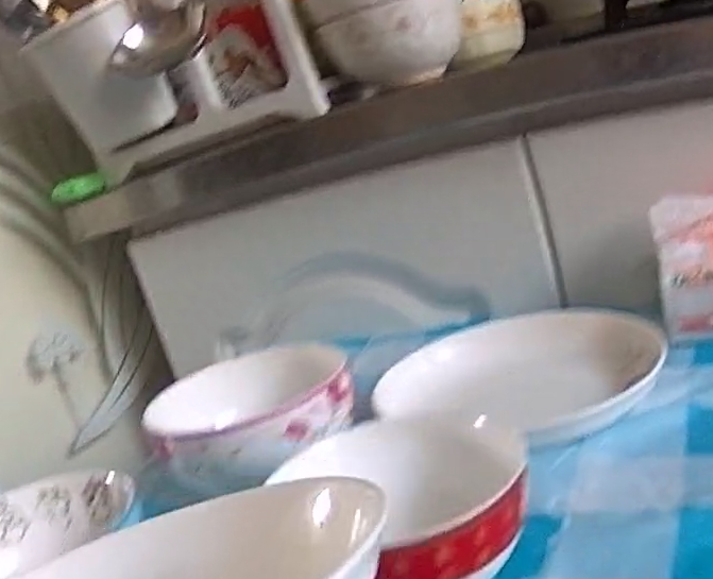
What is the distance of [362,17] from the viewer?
58.5cm

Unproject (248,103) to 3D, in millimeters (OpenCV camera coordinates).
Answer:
(-84, -155, 644)

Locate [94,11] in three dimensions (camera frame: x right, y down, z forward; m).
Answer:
(-0.200, -0.235, 0.598)

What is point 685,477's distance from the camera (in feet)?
1.124

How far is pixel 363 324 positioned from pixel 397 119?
0.181 metres

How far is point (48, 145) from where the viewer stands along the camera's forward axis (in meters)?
0.772

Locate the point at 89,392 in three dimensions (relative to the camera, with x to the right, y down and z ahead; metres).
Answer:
(-0.274, 0.103, 0.780)

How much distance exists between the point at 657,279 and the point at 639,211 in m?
0.052

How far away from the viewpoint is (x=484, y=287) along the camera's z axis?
2.059 feet

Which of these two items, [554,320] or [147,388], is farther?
[147,388]

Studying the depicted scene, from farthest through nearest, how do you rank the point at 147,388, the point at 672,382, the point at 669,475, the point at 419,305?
the point at 147,388
the point at 419,305
the point at 672,382
the point at 669,475

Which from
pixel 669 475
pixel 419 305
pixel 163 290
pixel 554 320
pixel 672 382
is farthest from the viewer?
pixel 163 290

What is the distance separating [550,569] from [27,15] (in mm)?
562

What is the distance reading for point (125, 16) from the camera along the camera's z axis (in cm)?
61.6

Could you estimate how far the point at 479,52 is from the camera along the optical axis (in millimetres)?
692

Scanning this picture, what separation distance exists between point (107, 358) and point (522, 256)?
1.456ft

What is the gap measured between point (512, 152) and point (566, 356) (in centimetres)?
16.9

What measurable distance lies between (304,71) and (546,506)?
0.400m

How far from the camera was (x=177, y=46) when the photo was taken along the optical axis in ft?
1.939

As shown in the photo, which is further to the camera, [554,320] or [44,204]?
[44,204]

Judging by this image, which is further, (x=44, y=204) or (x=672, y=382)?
(x=44, y=204)

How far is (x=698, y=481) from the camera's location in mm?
335

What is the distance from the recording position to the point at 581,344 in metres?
0.497
